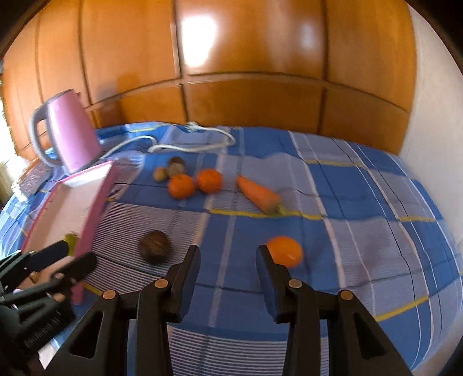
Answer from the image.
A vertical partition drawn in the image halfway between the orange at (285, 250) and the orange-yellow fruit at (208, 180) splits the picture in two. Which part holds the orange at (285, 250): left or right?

Right

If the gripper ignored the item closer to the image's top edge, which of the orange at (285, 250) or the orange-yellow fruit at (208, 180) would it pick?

The orange

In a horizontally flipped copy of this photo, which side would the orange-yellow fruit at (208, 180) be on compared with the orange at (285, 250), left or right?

Right

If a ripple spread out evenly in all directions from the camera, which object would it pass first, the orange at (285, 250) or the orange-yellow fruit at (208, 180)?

The orange

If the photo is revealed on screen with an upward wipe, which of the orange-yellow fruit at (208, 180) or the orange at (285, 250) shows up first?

The orange

